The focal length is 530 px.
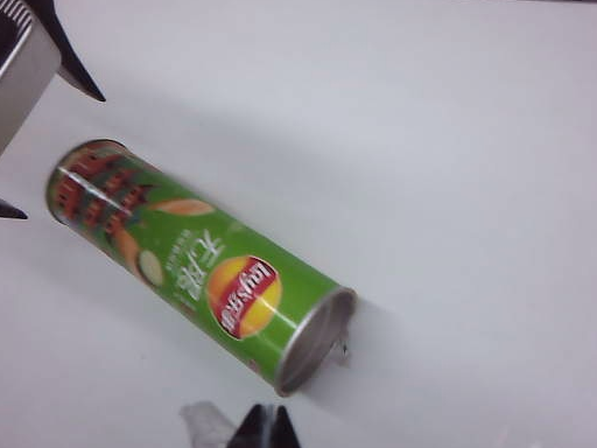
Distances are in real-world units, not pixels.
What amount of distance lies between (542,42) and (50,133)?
0.403 m

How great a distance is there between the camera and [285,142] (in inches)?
15.57

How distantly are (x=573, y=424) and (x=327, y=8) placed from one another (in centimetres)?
34.1

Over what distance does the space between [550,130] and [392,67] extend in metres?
0.121

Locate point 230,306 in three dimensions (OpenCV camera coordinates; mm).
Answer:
(-37, 44, 288)

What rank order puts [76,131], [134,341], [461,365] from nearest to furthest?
[461,365] → [134,341] → [76,131]

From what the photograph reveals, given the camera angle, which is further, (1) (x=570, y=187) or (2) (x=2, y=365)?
(2) (x=2, y=365)

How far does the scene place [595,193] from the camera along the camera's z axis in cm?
31.8

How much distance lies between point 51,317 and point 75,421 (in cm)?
7.9

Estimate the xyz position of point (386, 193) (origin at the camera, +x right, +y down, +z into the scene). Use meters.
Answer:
(0.060, -0.021, 0.357)

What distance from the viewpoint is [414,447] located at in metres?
0.299

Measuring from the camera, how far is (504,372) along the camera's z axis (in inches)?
11.75

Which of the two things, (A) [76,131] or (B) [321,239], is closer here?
(B) [321,239]

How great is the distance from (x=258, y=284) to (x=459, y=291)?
0.125m

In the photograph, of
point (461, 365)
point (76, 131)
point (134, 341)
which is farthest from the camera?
point (76, 131)

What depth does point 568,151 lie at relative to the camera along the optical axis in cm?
33.1

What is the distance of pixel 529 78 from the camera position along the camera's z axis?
1.167ft

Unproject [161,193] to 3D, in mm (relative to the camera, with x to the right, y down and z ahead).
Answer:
(-85, -19, 333)

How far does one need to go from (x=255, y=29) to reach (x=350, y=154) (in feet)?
0.495

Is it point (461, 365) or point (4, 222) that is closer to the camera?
point (461, 365)

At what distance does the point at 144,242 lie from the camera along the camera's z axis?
0.317 meters

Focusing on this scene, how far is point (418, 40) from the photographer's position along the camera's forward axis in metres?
0.393

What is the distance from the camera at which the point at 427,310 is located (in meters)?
0.323
